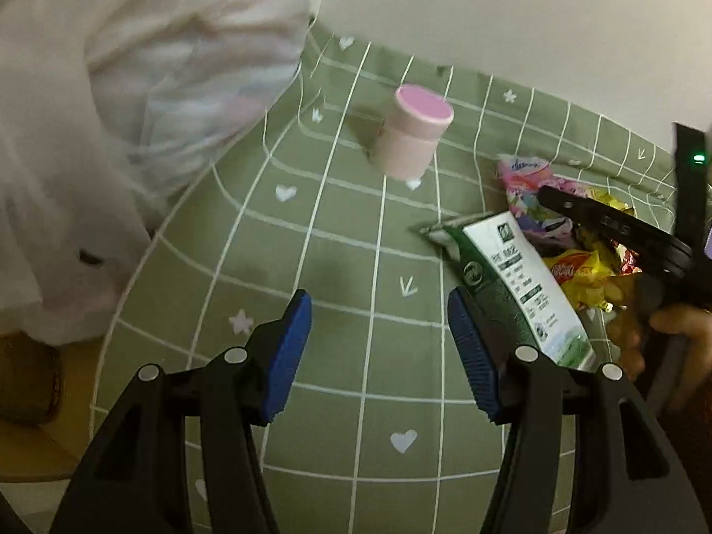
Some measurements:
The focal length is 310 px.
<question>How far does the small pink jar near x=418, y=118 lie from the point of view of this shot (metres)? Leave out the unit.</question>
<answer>0.21</answer>
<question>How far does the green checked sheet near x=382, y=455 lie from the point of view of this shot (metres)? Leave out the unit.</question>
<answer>0.13</answer>
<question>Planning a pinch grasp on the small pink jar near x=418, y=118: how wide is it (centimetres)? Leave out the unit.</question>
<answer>5</answer>
